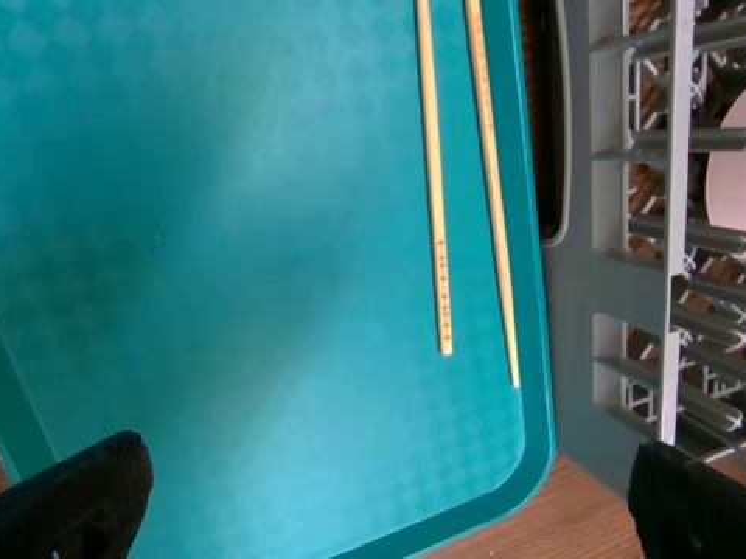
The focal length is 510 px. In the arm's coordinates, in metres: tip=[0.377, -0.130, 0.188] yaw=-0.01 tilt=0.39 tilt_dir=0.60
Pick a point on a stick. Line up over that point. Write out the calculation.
Stick: pixel (426, 52)
Spot straight below the gripper: (275, 264)
Gap right in the image ≈ 0.082 m
Gap up in the image ≈ 0.111 m
Image right, in the arm's axes = (cos(yaw), sin(yaw)) = (cos(-0.01), sin(-0.01)) = (1.000, -0.010)
Image up, in the arm's axes = (-sin(yaw), cos(yaw)) = (0.010, 1.000)
Move = gap right × image right + gap up × image up = 0.082 × (1.000, -0.010) + 0.111 × (0.010, 1.000) = (0.083, 0.110) m
Target = tip + move = (0.377, -0.130) + (0.083, 0.110) = (0.460, -0.020) m
Distance to move = √(0.083² + 0.110²) = 0.138 m
Already lined up (within 0.02 m)? 0.138 ≥ 0.02, so no
